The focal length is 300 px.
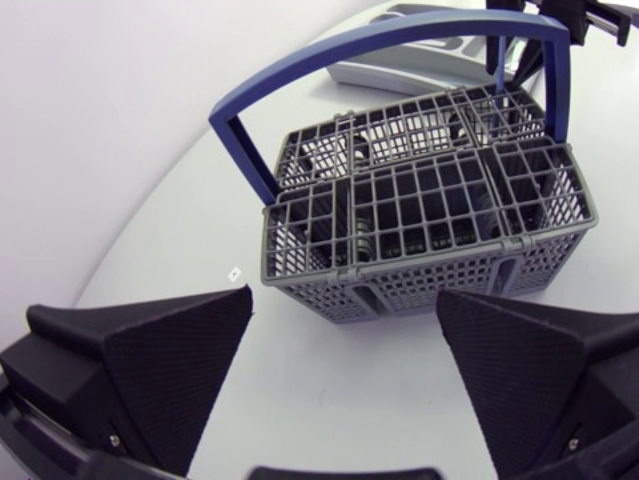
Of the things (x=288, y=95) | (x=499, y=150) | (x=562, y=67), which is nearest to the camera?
(x=562, y=67)

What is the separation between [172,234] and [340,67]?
396 millimetres

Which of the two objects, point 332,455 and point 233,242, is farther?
point 233,242

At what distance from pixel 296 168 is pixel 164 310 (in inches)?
7.33

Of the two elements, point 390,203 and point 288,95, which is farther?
point 288,95

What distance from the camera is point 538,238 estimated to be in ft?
0.441

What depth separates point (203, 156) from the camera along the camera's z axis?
55.9 cm

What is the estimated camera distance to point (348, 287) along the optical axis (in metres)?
0.197

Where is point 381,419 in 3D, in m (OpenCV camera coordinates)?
(0.050, 0.157, 0.226)

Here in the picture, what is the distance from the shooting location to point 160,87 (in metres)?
0.504

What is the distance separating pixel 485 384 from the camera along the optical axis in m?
0.070

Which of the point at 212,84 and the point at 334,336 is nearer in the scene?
the point at 334,336

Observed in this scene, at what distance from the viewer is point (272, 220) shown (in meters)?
0.217

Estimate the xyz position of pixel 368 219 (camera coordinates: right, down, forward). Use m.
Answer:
(0.031, -0.013, 0.192)

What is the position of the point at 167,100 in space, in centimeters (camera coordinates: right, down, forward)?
(-32.9, -28.4, 53.0)

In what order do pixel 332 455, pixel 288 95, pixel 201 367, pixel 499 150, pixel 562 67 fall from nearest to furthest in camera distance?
pixel 201 367 < pixel 562 67 < pixel 499 150 < pixel 332 455 < pixel 288 95

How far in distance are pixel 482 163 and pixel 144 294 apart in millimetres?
498

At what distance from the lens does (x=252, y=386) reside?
0.289 metres

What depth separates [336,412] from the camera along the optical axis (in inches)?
9.62

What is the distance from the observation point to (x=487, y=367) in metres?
0.070

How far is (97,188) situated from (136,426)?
2.102 ft

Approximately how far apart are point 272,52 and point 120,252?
0.579 metres

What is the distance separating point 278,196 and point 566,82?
0.211m
